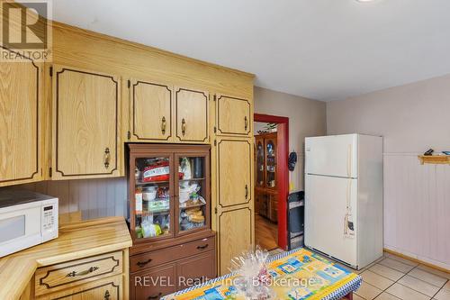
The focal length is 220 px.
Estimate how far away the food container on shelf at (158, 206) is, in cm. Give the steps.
Edges: (147, 207), (169, 203)
True size: about 20.4 cm
Apparent size = sqrt((169 - 147)^2 + (207 - 203)^2) = 22 px
Depth = focal length * true size / apparent size = 220 * 20.4 / 22 = 204.0 cm
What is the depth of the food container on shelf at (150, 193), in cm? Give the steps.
Edges: (149, 186), (149, 201)
True size: about 13.5 cm
Apparent size = 201 - 186 = 15 px
Depth = focal length * true size / apparent size = 220 * 13.5 / 15 = 198.0 cm
